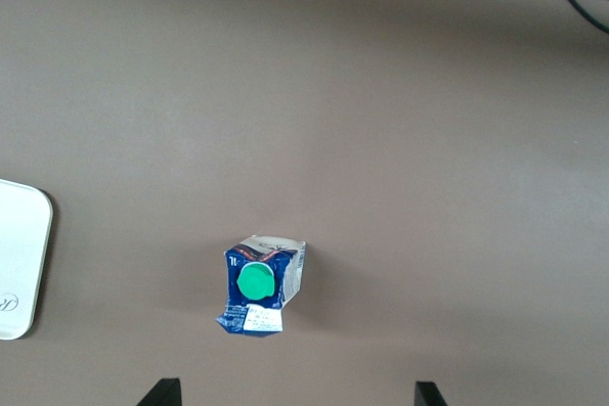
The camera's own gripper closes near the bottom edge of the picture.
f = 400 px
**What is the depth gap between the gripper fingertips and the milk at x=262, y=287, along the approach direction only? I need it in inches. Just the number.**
7.7

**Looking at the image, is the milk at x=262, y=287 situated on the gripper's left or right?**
left

